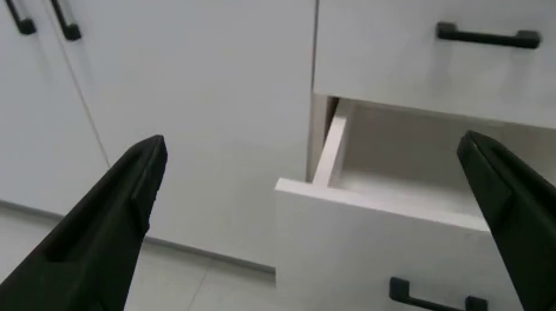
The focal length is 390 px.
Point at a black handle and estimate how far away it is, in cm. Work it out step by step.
Pixel: (527, 40)
Opposite edges: (435, 30), (540, 40)
Size in the image = sqrt((540 - 435)^2 + (40 - 30)^2) = 105 px
Physical size: about 10.1 cm
Depth = focal length * physical size / size in the image = 390 * 10.1 / 105 = 37.5 cm
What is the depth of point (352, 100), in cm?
54.4
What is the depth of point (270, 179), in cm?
61.7
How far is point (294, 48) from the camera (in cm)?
47.0
